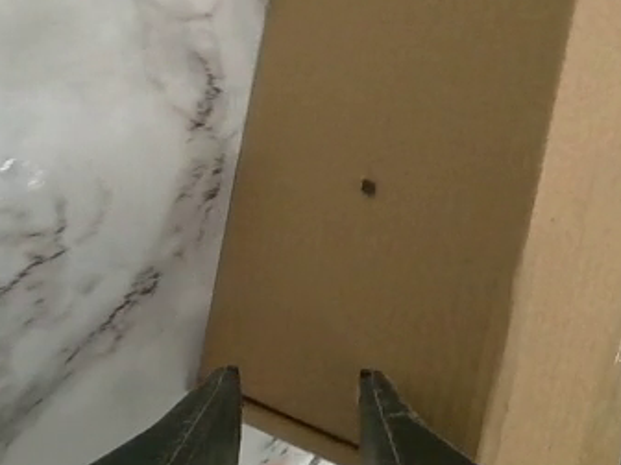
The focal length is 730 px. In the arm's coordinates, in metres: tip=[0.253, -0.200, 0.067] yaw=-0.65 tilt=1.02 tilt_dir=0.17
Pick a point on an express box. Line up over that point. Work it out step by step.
Express box: pixel (453, 120)
Spot straight below the gripper: (146, 339)
Error right in the image ≈ 0.030 m
Error up in the image ≈ 0.053 m
Image right, in the arm's axes = (cos(yaw), sin(yaw)) = (cos(-0.65), sin(-0.65)) = (0.796, -0.605)
Image up, in the arm's axes = (-sin(yaw), cos(yaw)) = (0.605, 0.796)
Move = error right × image right + error up × image up = 0.030 × (0.796, -0.605) + 0.053 × (0.605, 0.796) = (0.056, 0.024) m
Target = tip + move = (0.253, -0.200) + (0.056, 0.024) = (0.309, -0.176) m
Distance to move = √(0.056² + 0.024²) = 0.061 m
Already lined up (within 0.02 m)? 0.061 ≥ 0.02, so no
